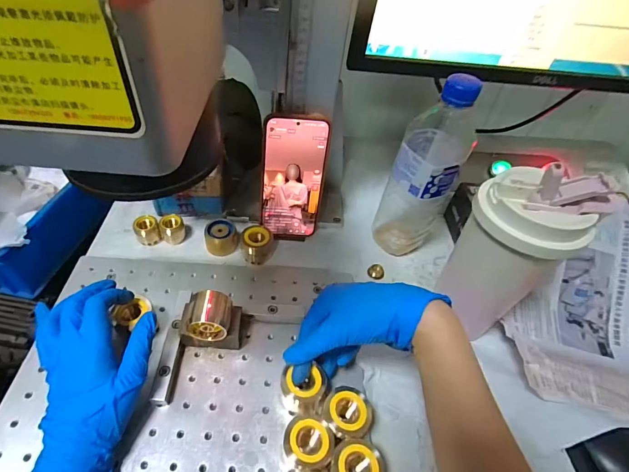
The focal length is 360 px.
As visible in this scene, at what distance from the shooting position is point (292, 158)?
0.425 metres

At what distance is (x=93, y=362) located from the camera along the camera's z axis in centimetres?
28.1

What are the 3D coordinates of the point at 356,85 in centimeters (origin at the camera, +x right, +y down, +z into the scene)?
(8.2, -30.4, 73.8)

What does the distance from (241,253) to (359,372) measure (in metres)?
0.202

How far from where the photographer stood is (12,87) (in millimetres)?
101

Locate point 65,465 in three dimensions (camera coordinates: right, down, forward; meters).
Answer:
(-0.185, 0.171, 0.250)

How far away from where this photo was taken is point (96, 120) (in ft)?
0.357

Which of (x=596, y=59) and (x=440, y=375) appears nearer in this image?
(x=440, y=375)

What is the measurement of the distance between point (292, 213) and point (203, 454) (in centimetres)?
28.3

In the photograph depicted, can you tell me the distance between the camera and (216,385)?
13.62 inches

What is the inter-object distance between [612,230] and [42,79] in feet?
1.803

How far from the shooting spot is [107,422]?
0.888 feet

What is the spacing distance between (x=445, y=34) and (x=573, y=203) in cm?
22.4

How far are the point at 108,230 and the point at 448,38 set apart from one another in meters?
0.475

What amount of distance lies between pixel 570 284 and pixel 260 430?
0.374 m

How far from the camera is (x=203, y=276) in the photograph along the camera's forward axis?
1.411ft

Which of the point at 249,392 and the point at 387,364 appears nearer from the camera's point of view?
the point at 249,392

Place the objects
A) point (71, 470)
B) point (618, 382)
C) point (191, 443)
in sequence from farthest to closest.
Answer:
point (618, 382) → point (191, 443) → point (71, 470)

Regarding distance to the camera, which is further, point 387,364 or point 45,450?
point 387,364

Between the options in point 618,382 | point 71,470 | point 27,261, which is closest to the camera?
point 71,470

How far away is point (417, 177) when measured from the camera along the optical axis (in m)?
0.404

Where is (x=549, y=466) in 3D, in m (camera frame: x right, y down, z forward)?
(0.208, 0.206, 0.344)

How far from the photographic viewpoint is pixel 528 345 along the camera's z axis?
391mm
